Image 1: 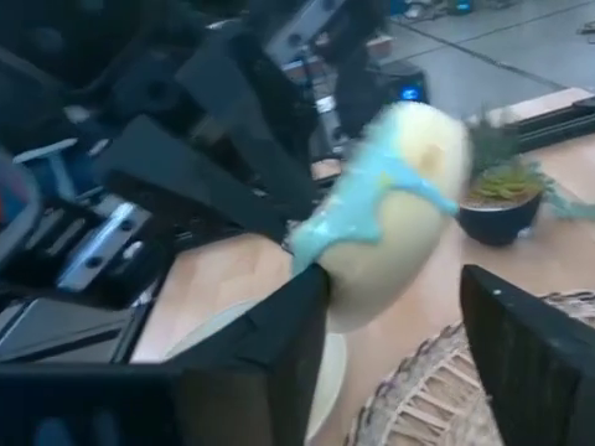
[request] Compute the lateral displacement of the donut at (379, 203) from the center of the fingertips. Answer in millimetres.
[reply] 5 to the left
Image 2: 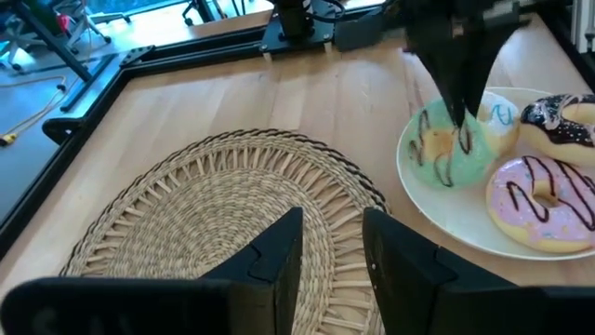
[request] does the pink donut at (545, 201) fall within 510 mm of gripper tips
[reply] Yes.
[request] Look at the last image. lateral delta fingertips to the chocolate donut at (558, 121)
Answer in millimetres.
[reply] 218 to the right
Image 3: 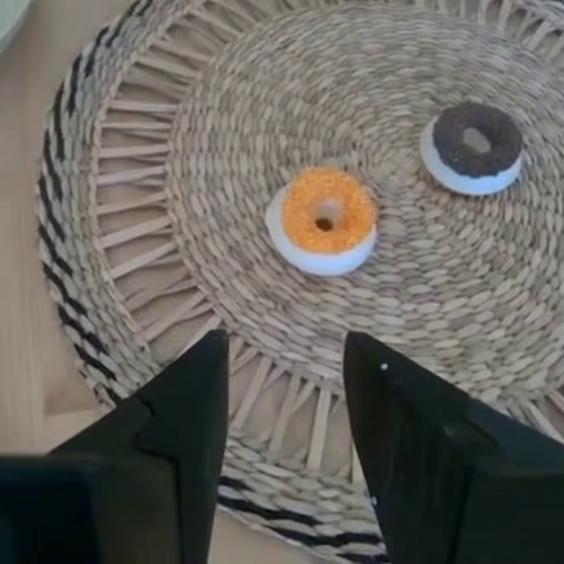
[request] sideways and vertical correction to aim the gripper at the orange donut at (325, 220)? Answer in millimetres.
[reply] 30 to the right and 1 up
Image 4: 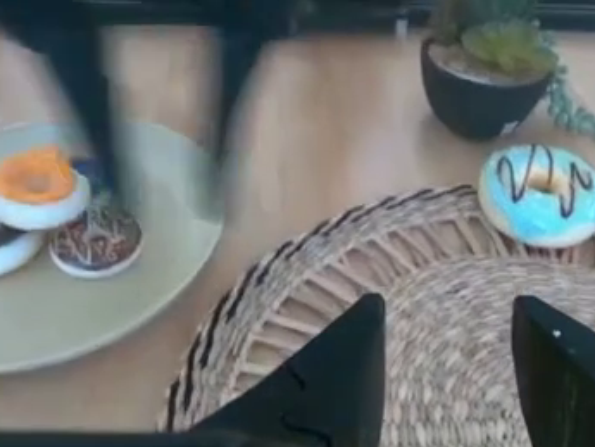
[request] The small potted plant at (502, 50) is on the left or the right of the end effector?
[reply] right
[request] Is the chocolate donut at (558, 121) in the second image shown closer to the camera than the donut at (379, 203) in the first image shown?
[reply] No.
